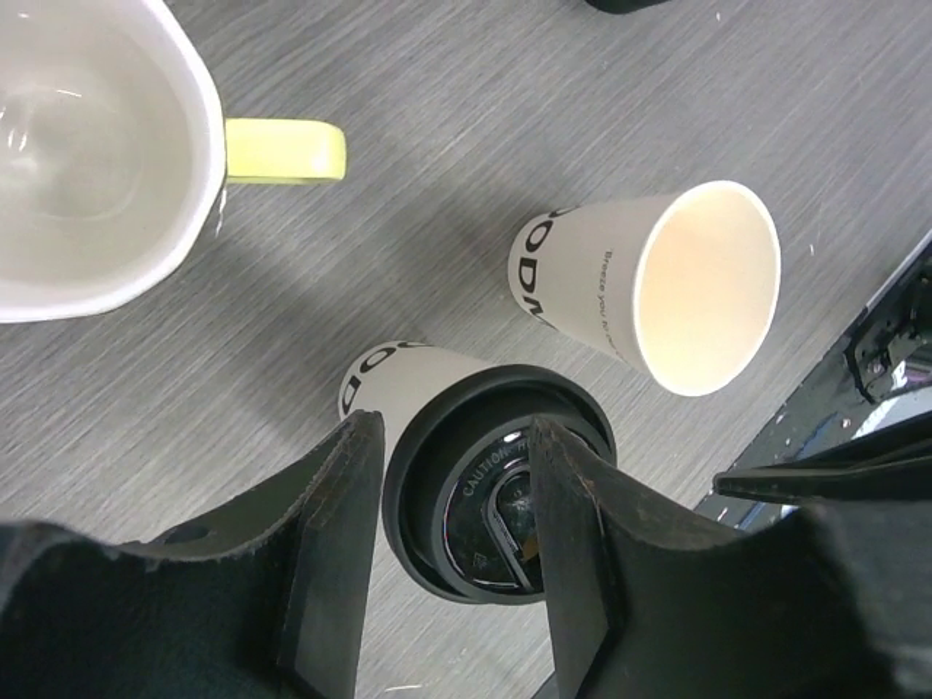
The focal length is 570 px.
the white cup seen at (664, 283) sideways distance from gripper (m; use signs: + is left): -0.098
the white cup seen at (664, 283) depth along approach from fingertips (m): 0.117
